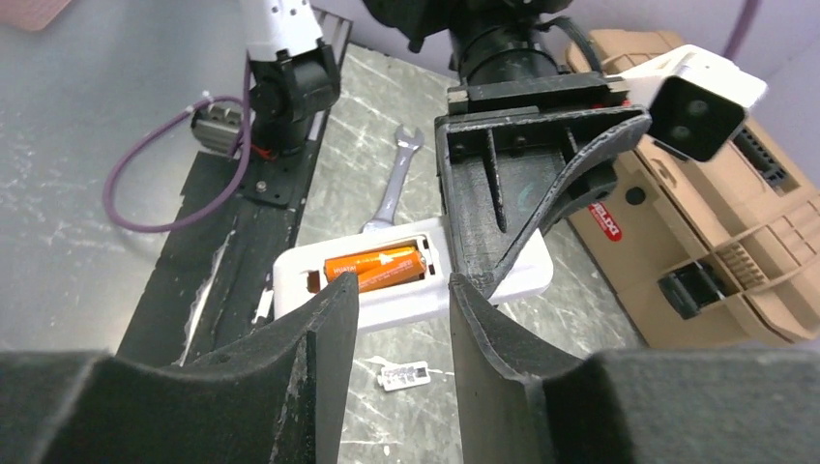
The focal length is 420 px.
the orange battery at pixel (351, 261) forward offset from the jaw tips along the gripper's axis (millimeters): 35
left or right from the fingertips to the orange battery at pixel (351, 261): left
